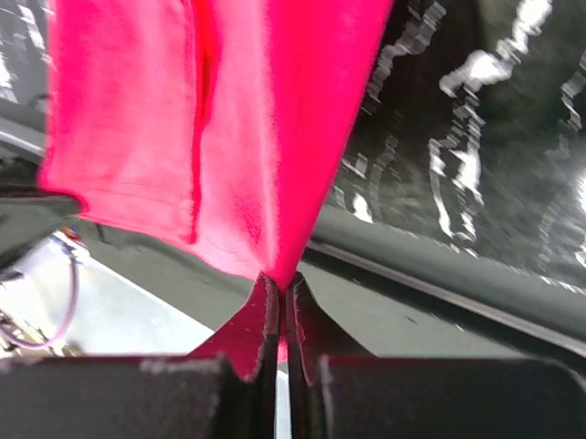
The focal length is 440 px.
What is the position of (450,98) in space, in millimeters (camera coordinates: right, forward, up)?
(59, 163, 45)

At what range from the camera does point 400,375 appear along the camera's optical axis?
0.03 meters

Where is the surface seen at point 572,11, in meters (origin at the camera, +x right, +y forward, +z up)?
(0.083, 0.129, 0.062)

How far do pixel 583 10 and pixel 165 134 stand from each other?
163 millimetres

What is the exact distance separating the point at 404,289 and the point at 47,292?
637 millimetres

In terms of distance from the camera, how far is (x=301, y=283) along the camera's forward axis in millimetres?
129

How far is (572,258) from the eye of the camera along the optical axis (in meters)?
0.16

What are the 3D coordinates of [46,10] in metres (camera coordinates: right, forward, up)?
(-0.170, 0.295, 0.144)

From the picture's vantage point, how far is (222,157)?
0.18 meters

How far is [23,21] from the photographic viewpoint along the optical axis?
0.32 meters

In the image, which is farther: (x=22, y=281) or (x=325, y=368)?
(x=22, y=281)

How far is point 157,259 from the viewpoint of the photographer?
0.37 m

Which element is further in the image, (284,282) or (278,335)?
(284,282)

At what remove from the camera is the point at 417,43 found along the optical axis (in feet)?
0.52

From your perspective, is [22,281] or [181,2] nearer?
[181,2]

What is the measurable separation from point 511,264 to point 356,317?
0.323 ft

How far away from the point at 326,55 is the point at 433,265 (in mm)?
116

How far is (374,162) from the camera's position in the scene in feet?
0.65

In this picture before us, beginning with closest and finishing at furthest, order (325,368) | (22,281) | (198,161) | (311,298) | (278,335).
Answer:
(325,368), (278,335), (311,298), (198,161), (22,281)

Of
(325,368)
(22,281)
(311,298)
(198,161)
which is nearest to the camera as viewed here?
(325,368)

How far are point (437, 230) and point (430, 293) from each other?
0.04 m

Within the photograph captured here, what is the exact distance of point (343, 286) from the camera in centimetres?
24.8

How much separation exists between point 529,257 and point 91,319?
578mm
